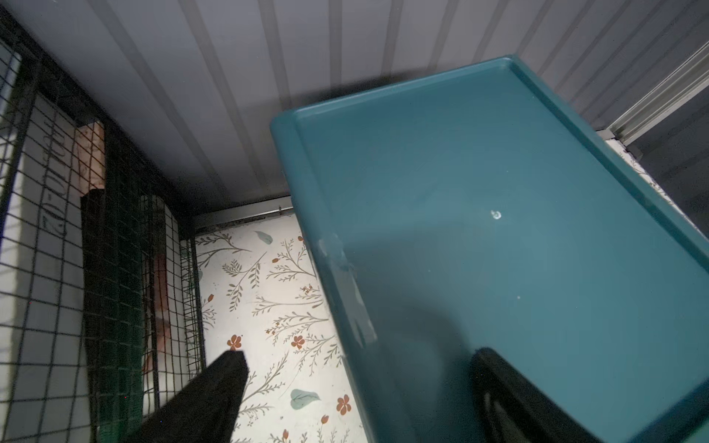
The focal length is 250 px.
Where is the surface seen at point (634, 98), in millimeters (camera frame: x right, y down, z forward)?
(504, -207, 445)

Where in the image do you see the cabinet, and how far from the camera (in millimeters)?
(498, 229), 121 millimeters

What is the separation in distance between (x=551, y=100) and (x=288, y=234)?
30.8 cm

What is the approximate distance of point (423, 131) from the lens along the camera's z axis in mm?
145

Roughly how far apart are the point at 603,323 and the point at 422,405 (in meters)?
0.09

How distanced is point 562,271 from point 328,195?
4.47 inches

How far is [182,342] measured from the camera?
0.880ft

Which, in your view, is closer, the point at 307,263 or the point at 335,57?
the point at 335,57

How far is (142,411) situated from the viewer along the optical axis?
0.571 ft

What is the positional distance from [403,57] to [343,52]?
68 millimetres

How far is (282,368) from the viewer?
284 millimetres

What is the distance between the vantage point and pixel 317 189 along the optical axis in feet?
0.40

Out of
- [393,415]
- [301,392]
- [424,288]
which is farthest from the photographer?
[301,392]

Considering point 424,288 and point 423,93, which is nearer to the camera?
point 424,288

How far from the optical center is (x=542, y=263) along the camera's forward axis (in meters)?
0.12

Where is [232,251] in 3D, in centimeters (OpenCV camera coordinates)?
(-16.6, 4.0, 34.0)

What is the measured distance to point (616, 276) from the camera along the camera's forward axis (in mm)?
114

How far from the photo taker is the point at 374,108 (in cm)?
15.1
